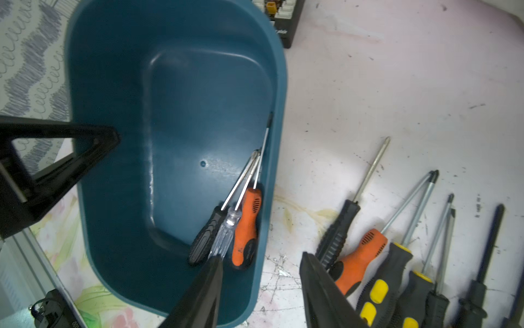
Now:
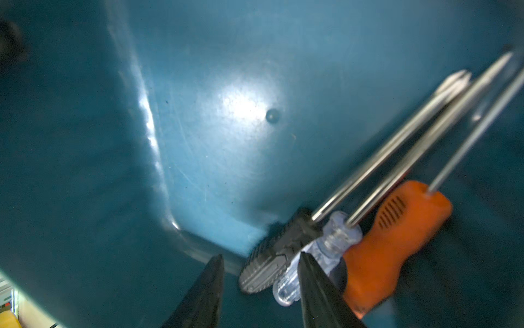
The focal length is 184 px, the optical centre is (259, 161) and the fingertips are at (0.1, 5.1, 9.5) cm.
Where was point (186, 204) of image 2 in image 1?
[162, 212]
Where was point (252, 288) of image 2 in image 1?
[194, 258]
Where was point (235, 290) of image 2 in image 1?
[186, 265]
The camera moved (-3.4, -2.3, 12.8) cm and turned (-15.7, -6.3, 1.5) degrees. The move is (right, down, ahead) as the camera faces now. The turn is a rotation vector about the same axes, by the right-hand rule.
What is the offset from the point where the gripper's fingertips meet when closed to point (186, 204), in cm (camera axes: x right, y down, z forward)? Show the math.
Match in image 1: (162, 212)
Lens distortion: small, but non-square pixels can throw off triangulation
Estimated depth ≈ 12.1 cm
Right of the camera ≈ -4.8 cm
Down from the camera ≈ 2.6 cm
From the fingertips = (right, down, depth) − fingertips = (-4.8, 2.6, 12.1) − (0.1, 5.1, 9.5) = (-4.9, -2.5, 2.6) cm
Between the fingers? no
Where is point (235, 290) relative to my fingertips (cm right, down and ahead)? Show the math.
Match in image 1: (186, 265)
Lens distortion: small
With the camera's turn undone = (186, 265) rotated by (15.7, 6.3, -1.5) degrees = (216, 205)
Parallax in y = 205 − 290 = -85 px
Pixels from centre = 205 − 161 = 44 px
Depth = (focal length × move down − pixels from centre × move ahead) ÷ parallax = (184 × (-2.3) − 44 × 12.8) ÷ (-85) = (-423.2 − 563.2) ÷ (-85) = -986.4 ÷ (-85) = 11.6 cm
Right of the camera ≈ -1.5 cm
Down from the camera ≈ 7.6 cm
From the fingertips = (right, down, depth) − fingertips = (-1.5, 7.6, 11.6) − (0.1, 5.1, 9.5) = (-1.6, 2.5, 2.1) cm
Between the fingers? no
